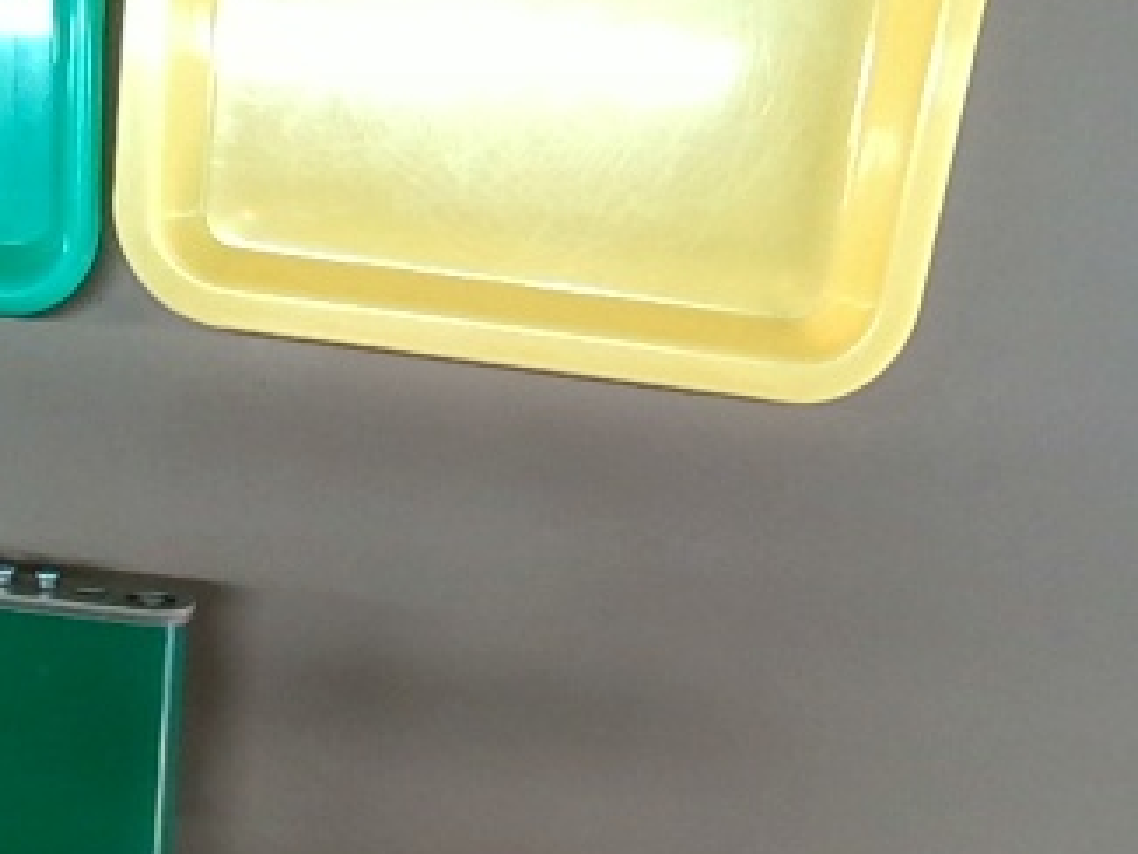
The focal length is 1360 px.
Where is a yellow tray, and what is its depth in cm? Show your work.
Position in the image: (544, 57)
Edge pixels: (128, 33), (964, 79)
Size in the image = √((964 - 128)² + (79 - 33)²) = 837 px
Real size ≈ 26.3 cm
Distance from the camera = focal length × real size / size in the image = 1360 × 26.3 / 837 = 42.7 cm
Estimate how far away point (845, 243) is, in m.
0.464
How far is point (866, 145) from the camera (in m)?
0.455
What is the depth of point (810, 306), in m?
0.471
